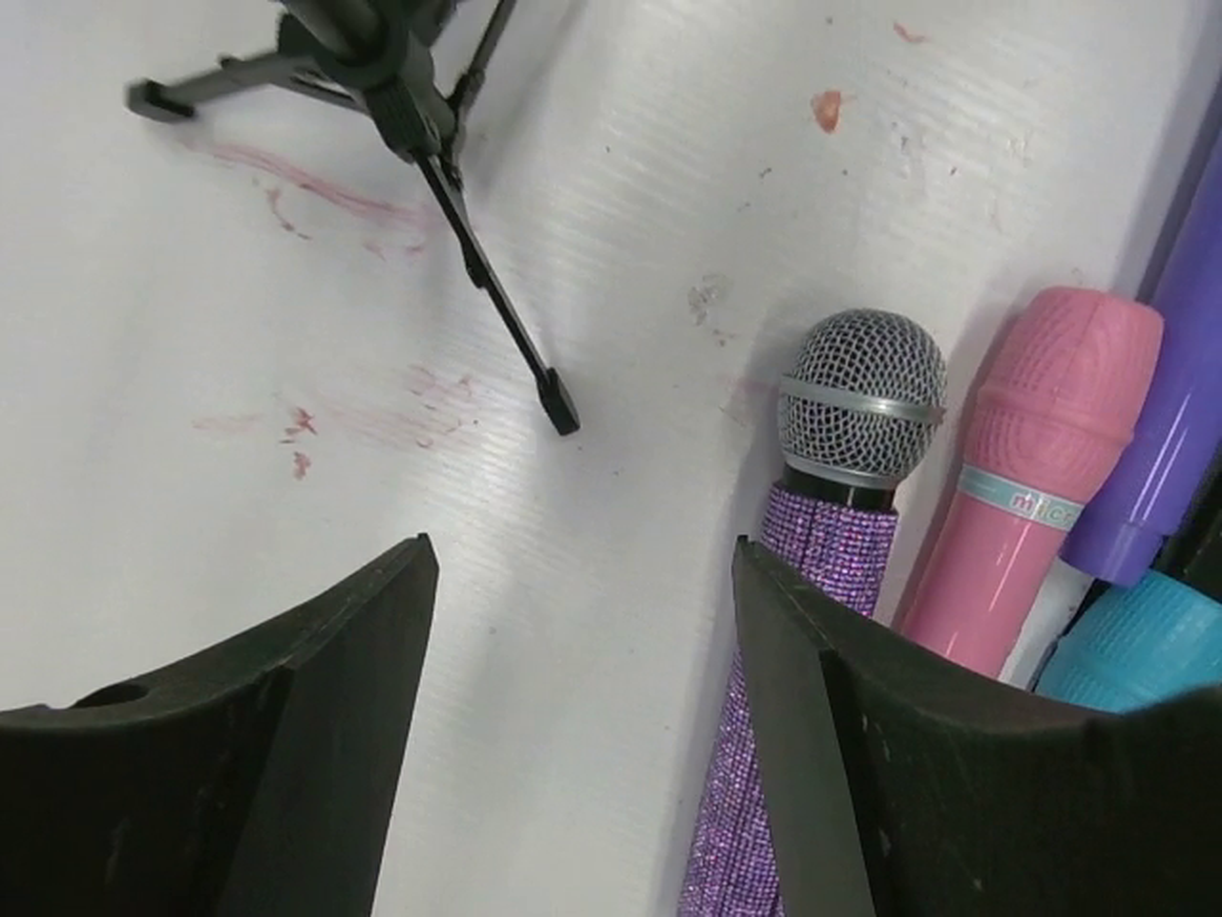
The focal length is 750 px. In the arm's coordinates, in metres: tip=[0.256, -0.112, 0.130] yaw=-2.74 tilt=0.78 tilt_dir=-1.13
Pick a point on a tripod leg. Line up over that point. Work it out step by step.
Tripod leg: pixel (554, 396)
Where the gripper would land: (612, 489)
Error right in the image ≈ -0.019 m
Error up in the image ≈ 0.033 m
Image right, in the arm's axes = (cos(yaw), sin(yaw)) = (cos(-2.74), sin(-2.74)) = (-0.920, -0.391)
Image up, in the arm's axes = (-sin(yaw), cos(yaw)) = (0.391, -0.920)
Move = error right × image right + error up × image up = -0.019 × (-0.920, -0.391) + 0.033 × (0.391, -0.920) = (0.030, -0.023) m
Goal = tip + move = (0.256, -0.112) + (0.030, -0.023) = (0.286, -0.135) m
Length of the move = √(0.030² + (-0.023)²) = 0.038 m
Lined up before moving (within 0.02 m)? 0.038 ≥ 0.02, so no
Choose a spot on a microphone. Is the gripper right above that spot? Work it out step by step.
Microphone: pixel (1062, 392)
Where the gripper would land: (612, 489)
Error right in the image ≈ 0.134 m
Error up in the image ≈ 0.033 m
Image right, in the arm's axes = (cos(yaw), sin(yaw)) = (cos(-2.74), sin(-2.74)) = (-0.920, -0.391)
Image up, in the arm's axes = (-sin(yaw), cos(yaw)) = (0.391, -0.920)
Move = error right × image right + error up × image up = 0.134 × (-0.920, -0.391) + 0.033 × (0.391, -0.920) = (-0.110, -0.083) m
Goal = tip + move = (0.256, -0.112) + (-0.110, -0.083) = (0.146, -0.195) m
Length of the move = √((-0.110)² + (-0.083)²) = 0.138 m
Lined up (within 0.02 m)? 0.138 ≥ 0.02, so no
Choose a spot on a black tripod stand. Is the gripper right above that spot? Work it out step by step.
Black tripod stand: pixel (354, 56)
Where the gripper would land: (612, 489)
Error right in the image ≈ -0.052 m
Error up in the image ≈ 0.108 m
Image right, in the arm's axes = (cos(yaw), sin(yaw)) = (cos(-2.74), sin(-2.74)) = (-0.920, -0.391)
Image up, in the arm's axes = (-sin(yaw), cos(yaw)) = (0.391, -0.920)
Move = error right × image right + error up × image up = -0.052 × (-0.920, -0.391) + 0.108 × (0.391, -0.920) = (0.090, -0.079) m
Goal = tip + move = (0.256, -0.112) + (0.090, -0.079) = (0.346, -0.191) m
Length of the move = √(0.090² + (-0.079)²) = 0.120 m
Lined up (within 0.02 m)? 0.120 ≥ 0.02, so no
